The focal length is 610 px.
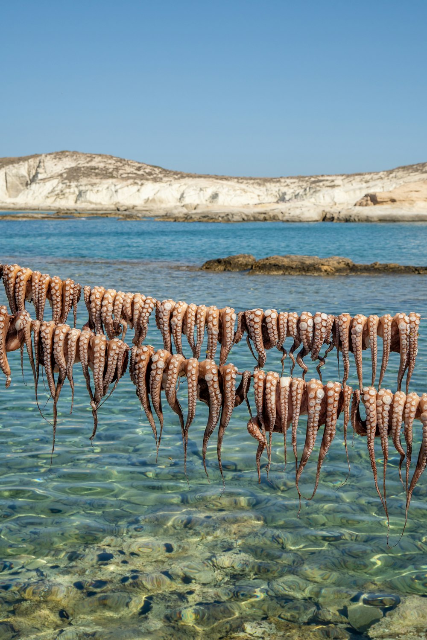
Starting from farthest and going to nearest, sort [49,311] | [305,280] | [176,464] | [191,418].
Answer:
1. [305,280]
2. [49,311]
3. [176,464]
4. [191,418]

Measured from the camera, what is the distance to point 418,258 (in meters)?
38.5

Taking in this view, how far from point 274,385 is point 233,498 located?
324cm

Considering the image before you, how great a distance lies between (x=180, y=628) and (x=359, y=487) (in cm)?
291

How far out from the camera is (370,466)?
24.6 ft

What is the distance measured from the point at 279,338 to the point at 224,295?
1664 centimetres

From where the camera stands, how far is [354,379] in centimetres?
1093

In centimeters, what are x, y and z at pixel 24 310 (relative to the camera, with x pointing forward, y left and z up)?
(449, 139, 7)

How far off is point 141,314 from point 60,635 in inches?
101

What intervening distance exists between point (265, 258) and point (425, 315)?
1267 centimetres

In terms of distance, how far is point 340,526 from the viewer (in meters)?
6.19

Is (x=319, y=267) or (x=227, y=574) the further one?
(x=319, y=267)

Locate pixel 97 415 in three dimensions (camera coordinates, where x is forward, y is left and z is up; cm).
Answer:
(927, 176, -146)

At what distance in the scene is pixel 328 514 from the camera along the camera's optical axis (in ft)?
21.0

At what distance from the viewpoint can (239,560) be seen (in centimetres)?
565

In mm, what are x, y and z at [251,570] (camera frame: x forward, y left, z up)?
(5512, -347, -2271)

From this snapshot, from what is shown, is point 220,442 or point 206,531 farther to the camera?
point 206,531

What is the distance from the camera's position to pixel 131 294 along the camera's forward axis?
4.93m

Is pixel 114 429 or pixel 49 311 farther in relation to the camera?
pixel 49 311

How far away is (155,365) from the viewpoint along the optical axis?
399 centimetres

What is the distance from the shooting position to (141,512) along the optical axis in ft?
21.0

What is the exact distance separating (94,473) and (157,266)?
84.0 feet

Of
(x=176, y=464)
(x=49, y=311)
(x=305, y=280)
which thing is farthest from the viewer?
(x=305, y=280)
